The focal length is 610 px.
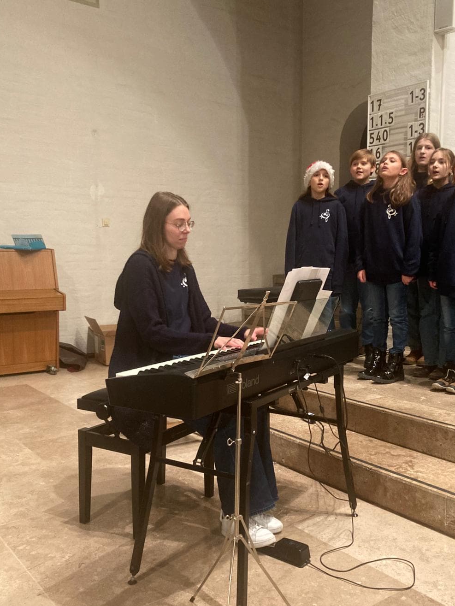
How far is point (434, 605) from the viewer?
193 cm

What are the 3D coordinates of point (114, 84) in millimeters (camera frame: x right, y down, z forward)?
(-1170, -2271, 6423)

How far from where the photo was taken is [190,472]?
315cm

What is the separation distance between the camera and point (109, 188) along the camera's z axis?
6.46m

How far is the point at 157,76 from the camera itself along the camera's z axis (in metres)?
6.73

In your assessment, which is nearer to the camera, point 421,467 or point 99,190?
point 421,467

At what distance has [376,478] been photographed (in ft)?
8.92

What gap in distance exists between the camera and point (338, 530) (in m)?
2.48

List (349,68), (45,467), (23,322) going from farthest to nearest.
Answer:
(349,68), (23,322), (45,467)

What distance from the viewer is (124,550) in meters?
2.32

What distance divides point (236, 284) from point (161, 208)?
202 inches

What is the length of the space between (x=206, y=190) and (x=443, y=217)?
394 cm

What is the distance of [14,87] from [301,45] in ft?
12.7

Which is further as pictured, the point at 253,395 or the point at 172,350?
the point at 172,350

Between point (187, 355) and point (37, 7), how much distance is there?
4764 mm

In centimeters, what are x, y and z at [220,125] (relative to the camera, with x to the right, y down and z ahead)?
(-9, -211, 730)

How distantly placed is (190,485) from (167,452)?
56cm

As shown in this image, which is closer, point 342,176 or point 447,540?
point 447,540

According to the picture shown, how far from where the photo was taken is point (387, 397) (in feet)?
11.3

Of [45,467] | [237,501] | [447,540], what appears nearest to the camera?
[237,501]

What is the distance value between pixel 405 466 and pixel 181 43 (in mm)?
5656

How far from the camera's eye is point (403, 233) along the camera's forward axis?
12.5 ft

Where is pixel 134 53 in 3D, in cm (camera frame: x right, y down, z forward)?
(-98, -264, 654)
